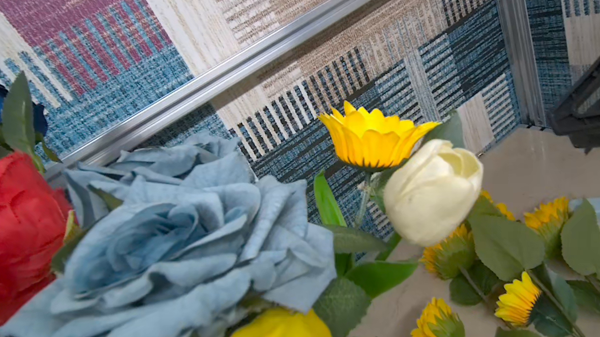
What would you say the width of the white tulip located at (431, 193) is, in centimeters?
The white tulip located at (431, 193): about 5 cm.
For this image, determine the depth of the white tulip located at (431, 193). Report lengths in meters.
About 0.14 m.
